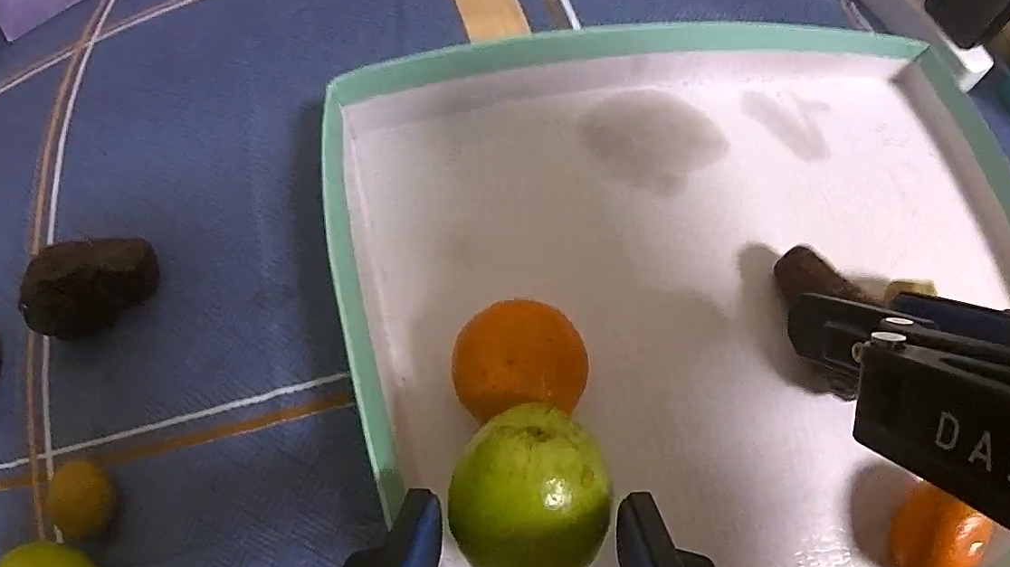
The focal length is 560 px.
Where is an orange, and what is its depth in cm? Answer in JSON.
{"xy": [519, 357], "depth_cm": 13.5}
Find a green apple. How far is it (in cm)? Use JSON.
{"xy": [530, 497], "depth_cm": 10.6}
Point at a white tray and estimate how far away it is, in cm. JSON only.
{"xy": [967, 147], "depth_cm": 19.5}
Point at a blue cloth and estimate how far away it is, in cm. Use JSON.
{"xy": [225, 102], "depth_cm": 18.4}
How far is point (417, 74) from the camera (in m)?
0.17
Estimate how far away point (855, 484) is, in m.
0.16
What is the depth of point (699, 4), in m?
0.22
